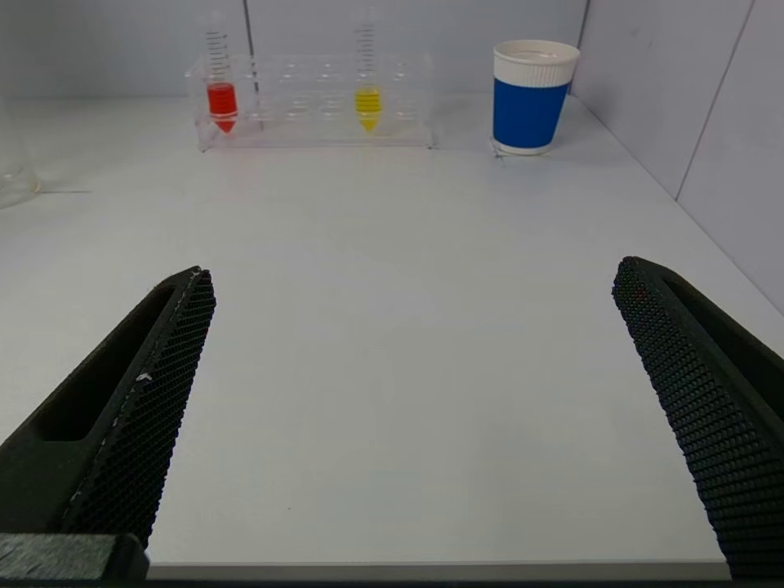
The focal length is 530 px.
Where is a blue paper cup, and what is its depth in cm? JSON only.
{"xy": [534, 64], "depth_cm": 45.5}
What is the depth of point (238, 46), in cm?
64.1
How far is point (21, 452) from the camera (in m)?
0.075
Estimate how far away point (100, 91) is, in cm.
67.5
